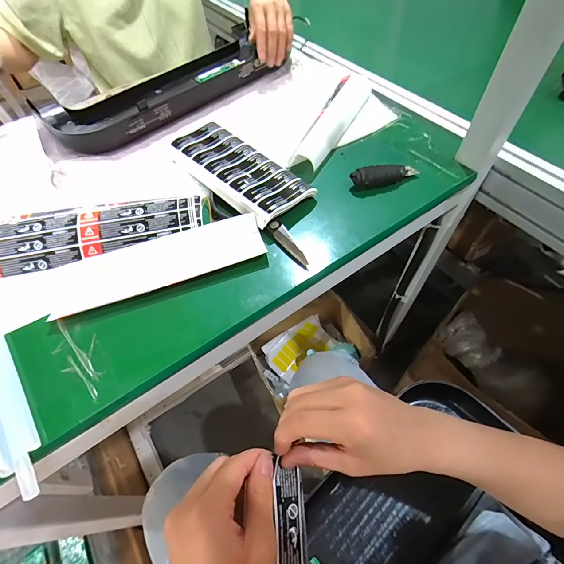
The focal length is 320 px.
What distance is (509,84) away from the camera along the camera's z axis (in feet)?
1.188

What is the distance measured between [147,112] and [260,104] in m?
0.189

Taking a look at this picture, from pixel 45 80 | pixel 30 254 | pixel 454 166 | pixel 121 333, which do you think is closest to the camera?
pixel 121 333

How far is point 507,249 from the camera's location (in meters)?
1.212

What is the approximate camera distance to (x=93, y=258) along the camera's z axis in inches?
15.40

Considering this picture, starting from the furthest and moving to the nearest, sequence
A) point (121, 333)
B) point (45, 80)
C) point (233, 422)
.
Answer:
point (45, 80) > point (233, 422) > point (121, 333)

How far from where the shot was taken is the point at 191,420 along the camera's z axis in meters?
1.077

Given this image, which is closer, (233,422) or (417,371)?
(417,371)

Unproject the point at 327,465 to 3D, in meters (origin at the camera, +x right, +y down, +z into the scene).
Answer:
(0.035, 0.145, 0.252)

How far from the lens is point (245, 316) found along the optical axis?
0.352m

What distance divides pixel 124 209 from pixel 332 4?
1261 millimetres

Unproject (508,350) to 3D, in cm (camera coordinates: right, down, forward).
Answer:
(68.7, 20.8, 97.1)

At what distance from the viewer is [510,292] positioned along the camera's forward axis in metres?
0.824

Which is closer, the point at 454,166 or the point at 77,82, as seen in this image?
the point at 454,166

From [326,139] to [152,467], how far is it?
0.961 m

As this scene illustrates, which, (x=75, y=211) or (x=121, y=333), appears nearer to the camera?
(x=121, y=333)

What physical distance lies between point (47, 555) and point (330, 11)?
5.754 ft

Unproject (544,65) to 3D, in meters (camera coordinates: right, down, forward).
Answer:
(0.281, -0.232, 0.342)

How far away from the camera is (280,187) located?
421 mm

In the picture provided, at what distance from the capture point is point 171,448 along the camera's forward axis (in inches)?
40.44

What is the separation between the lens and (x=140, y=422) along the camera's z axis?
987mm

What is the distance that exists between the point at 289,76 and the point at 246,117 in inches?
5.75

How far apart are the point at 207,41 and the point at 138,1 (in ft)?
0.553
